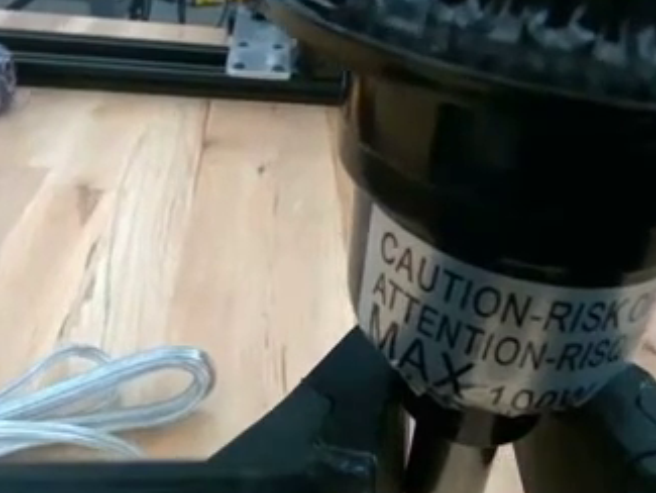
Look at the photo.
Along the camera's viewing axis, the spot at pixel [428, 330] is 6.8 cm out.
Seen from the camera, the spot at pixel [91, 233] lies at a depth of 30.8 cm.
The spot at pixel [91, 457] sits 21.6 cm from the camera.
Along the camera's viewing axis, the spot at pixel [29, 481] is 3.8 cm out.
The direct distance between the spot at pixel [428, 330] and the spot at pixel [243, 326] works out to 21.1 cm.
